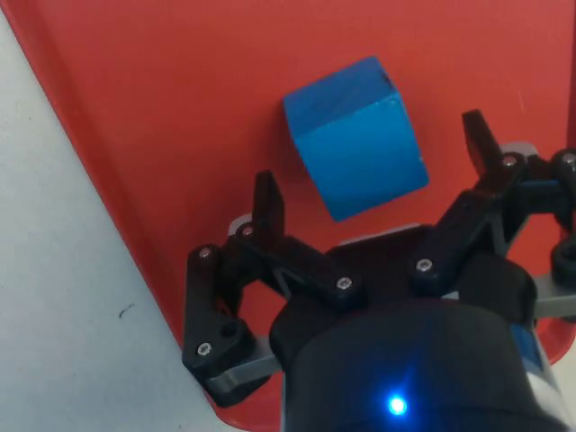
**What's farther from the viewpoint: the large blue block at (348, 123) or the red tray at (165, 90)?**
red tray

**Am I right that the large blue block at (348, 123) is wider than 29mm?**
Yes.

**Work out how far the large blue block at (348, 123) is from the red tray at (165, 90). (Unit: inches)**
3.7

